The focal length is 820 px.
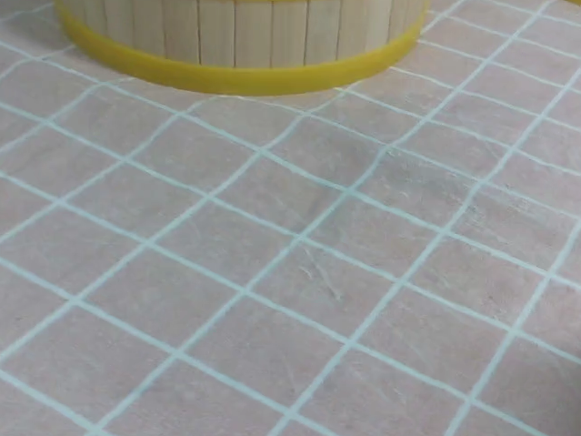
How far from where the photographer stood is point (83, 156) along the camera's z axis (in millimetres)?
390

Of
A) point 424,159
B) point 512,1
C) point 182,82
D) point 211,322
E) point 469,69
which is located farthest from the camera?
point 512,1

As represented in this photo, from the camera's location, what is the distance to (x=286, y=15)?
1.364 ft

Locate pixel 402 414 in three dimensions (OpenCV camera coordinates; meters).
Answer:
(0.038, 0.067, 0.276)

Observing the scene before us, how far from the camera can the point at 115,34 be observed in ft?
1.441

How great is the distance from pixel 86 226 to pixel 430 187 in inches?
6.06

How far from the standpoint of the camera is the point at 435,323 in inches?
12.25

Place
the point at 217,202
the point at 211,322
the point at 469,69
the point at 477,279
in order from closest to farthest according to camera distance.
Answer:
the point at 211,322, the point at 477,279, the point at 217,202, the point at 469,69

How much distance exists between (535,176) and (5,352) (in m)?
0.247

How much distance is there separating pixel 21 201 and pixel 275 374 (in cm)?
14.6

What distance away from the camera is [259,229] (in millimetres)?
353

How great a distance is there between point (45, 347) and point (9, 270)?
0.151 ft

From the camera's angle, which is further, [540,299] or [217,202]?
[217,202]

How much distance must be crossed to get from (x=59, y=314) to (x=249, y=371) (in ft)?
0.249

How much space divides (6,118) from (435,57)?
9.34 inches

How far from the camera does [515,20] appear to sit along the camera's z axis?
0.526m

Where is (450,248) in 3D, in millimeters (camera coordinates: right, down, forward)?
(68, 13, 347)

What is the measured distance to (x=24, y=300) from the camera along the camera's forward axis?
12.39 inches

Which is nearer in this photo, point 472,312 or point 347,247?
point 472,312

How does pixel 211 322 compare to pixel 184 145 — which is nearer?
pixel 211 322

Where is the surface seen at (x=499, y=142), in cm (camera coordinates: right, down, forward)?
(10.5, -3.8, 41.3)

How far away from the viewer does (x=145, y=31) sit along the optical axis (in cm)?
42.8

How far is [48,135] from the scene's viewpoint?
40.2cm
